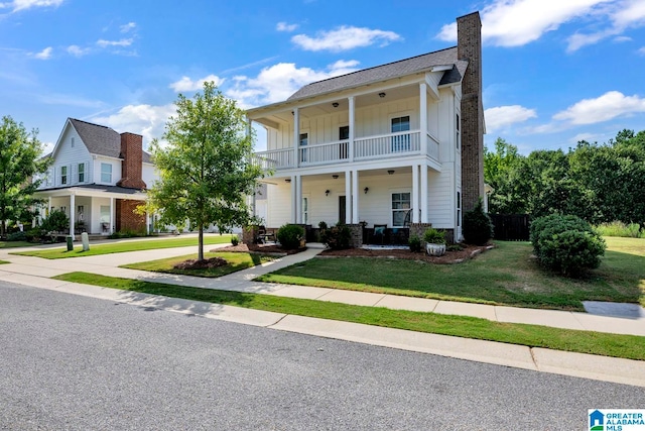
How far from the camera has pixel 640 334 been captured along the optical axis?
5.51 metres

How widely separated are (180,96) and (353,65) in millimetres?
12593

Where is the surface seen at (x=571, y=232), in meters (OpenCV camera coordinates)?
(6.30, 0.43, 8.87)

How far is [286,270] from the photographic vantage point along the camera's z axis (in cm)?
1139

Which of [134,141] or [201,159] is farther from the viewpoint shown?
[134,141]

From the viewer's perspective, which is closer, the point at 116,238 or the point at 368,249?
the point at 368,249

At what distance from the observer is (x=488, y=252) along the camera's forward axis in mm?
13633

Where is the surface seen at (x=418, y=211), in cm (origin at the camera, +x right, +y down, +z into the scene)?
(390, -16, 1424)

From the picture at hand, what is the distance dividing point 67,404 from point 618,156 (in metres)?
43.2

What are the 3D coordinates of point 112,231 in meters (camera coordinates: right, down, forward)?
(-15.84, 1.22, 26.48)

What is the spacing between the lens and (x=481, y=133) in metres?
19.3

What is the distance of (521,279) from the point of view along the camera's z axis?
30.1ft

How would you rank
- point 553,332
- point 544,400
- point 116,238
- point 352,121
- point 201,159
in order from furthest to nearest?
point 116,238, point 352,121, point 201,159, point 553,332, point 544,400

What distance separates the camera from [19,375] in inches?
159

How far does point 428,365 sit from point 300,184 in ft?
43.0

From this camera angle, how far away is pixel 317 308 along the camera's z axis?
282 inches

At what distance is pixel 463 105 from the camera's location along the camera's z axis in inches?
713

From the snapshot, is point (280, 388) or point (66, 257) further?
point (66, 257)

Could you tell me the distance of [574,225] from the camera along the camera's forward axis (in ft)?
30.6

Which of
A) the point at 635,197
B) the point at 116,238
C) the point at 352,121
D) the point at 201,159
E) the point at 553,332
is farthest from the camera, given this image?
the point at 635,197

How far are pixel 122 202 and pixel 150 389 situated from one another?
27.8 m

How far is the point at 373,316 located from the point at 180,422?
412 cm

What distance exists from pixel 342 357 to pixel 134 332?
3491 mm
